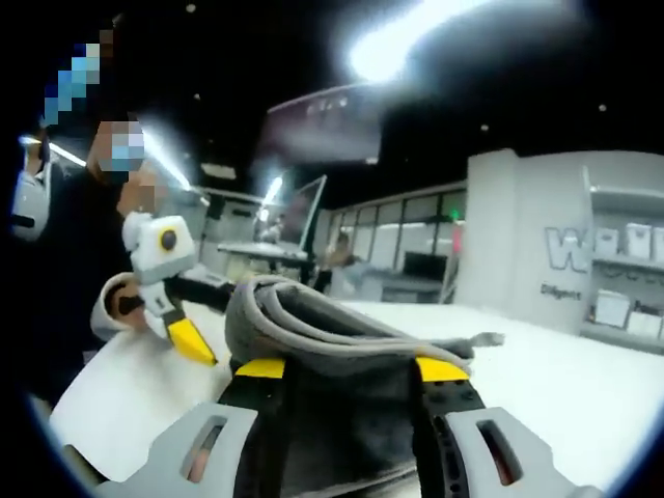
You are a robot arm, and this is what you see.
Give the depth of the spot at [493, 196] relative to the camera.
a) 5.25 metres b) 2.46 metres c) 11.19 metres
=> b
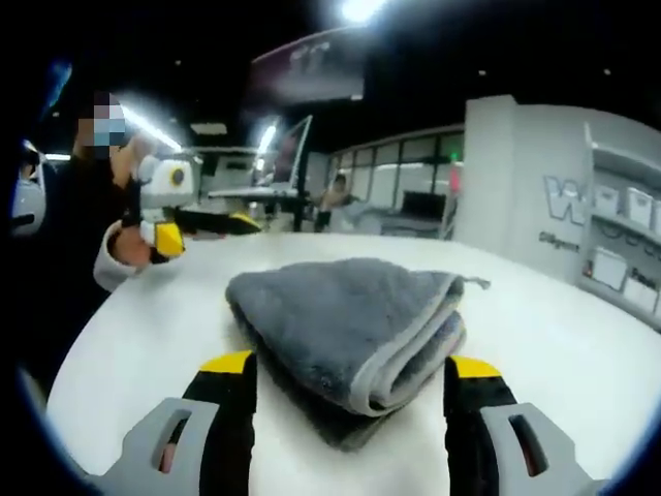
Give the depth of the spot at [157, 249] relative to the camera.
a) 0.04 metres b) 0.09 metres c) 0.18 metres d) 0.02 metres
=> c
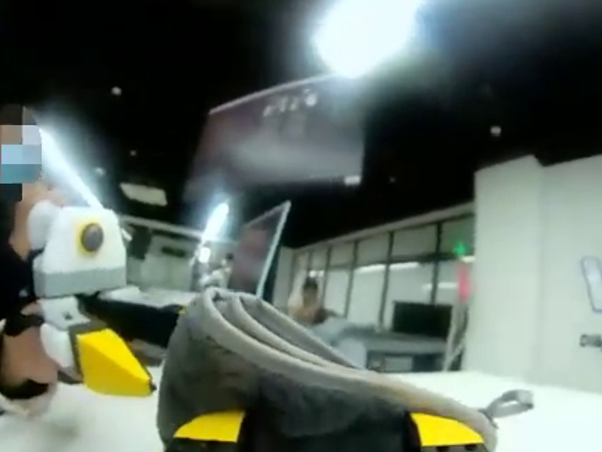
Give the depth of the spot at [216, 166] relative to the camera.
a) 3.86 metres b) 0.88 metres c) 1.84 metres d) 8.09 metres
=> b
